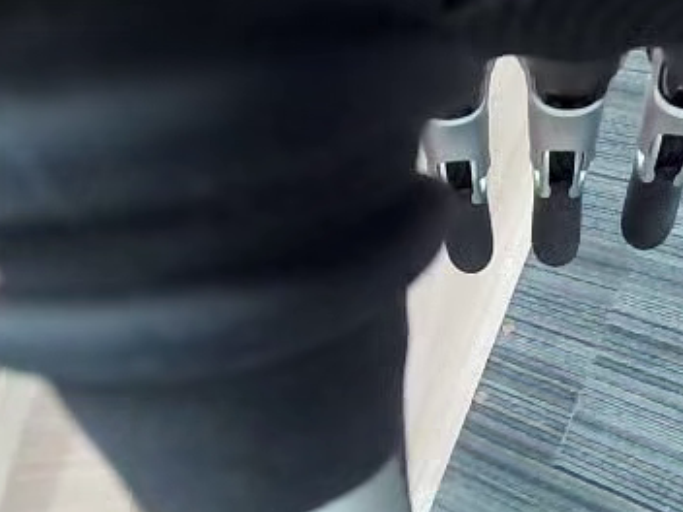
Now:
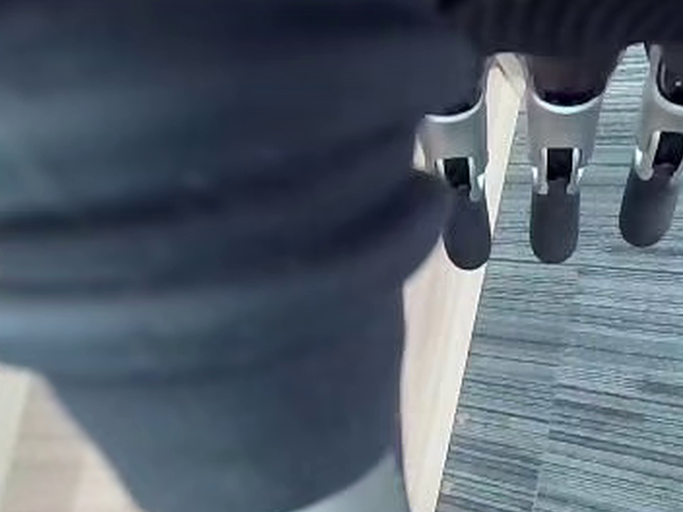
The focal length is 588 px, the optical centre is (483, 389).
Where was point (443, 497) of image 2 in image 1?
[475, 406]
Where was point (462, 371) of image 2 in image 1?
[515, 282]
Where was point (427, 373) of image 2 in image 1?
[482, 275]
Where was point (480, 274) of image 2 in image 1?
hidden
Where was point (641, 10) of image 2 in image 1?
on the gripper
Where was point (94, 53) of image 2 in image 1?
on the gripper
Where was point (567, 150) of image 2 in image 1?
on the gripper
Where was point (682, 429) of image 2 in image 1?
out of view
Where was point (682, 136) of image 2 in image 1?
on the gripper
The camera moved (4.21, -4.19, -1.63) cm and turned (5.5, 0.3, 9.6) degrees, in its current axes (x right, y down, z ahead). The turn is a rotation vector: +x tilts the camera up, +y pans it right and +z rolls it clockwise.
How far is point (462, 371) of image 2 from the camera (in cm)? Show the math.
Match in image 1: (515, 282)
Lens distortion: small
Without the rotation = (515, 282) rotated by (-5.5, -0.3, -9.6) degrees = (498, 336)
Shift in x = 498 - 462 = 36 px
Pixels from centre = 498 - 483 = 15 px
Depth = (focal length * move right - pixels from centre * move ahead) / shift = (588 * 4.21 - 15 * (-1.63)) / 36 = (2475.48 - (-24.45)) / 36 = 2499.93 / 36 = 69.4 cm
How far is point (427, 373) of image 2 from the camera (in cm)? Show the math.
Match in image 1: (482, 275)
Lens distortion: small
Without the rotation = (482, 275) rotated by (-5.5, -0.3, -9.6) degrees = (465, 334)
Shift in y = 334 - 373 = -39 px
Pixels from centre = 334 - 389 = -55 px
Depth = (focal length * move down - pixels from centre * move ahead) / shift = (588 * (-4.19) - (-55) * (-1.63)) / (-39) = (-2463.72 - 89.65) / (-39) = -2553.37 / (-39) = 65.5 cm
